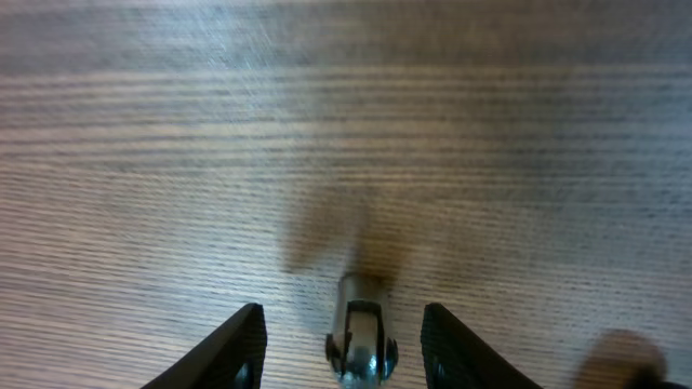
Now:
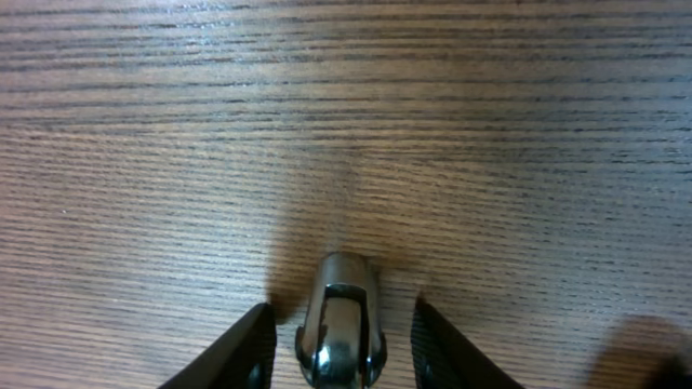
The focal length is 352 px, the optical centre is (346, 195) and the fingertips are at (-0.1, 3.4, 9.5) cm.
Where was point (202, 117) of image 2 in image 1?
[246, 162]
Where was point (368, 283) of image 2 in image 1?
[382, 300]
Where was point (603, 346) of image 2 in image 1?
[585, 356]
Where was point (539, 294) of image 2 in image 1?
[527, 310]
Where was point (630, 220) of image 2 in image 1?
[602, 248]
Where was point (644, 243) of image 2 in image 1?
[615, 267]
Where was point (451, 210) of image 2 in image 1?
[450, 238]
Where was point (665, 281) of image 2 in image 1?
[634, 300]
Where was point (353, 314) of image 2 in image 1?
[371, 324]
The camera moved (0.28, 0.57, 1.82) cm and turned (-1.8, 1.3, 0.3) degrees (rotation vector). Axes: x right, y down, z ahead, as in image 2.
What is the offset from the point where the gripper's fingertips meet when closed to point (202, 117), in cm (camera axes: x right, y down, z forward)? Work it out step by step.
Match in image 1: (246, 162)
Lens distortion: small
With the camera's turn undone = (246, 162) rotated by (1.8, -1.3, -0.3) degrees = (237, 151)
Shift in x = 237 - 202 = 35 px
Pixels from centre = 237 - 346 = -109 px
Depth = (focal length × move right - pixels from centre × move ahead) / shift = (352 × 0.28 - (-109) × 1.82) / 35 = (98.56 - (-198.38)) / 35 = 296.94 / 35 = 8.5 cm
Right of the camera = (x - centre x) × depth / focal length = (202 - 346) × 8.5 / 352 = -3.5 cm
Down from the camera = (y - centre y) × depth / focal length = (117 - 195) × 8.5 / 352 = -1.9 cm
From the fingertips = (right, down, depth) - fingertips = (-3.5, -1.9, 8.5) - (-0.1, 3.4, 9.5) = (-3.4, -5.3, -1.0) cm
Between the fingers? no
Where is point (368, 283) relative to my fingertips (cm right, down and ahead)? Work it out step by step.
Match in image 1: (382, 300)
Lens distortion: small
With the camera's turn undone = (382, 300) rotated by (1.8, -1.3, -0.3) degrees = (374, 288)
Shift in x = 374 - 368 = 6 px, too small to triangulate
Estimated depth ≈ 8.2 cm
Right of the camera = (x - centre x) × depth / focal length = (368 - 346) × 8.2 / 352 = 0.5 cm
Down from the camera = (y - centre y) × depth / focal length = (283 - 195) × 8.2 / 352 = 2.0 cm
From the fingertips = (right, down, depth) - fingertips = (0.5, 2.0, 8.2) - (-0.1, 3.4, 9.5) = (0.6, -1.4, -1.3) cm
Between the fingers? maybe
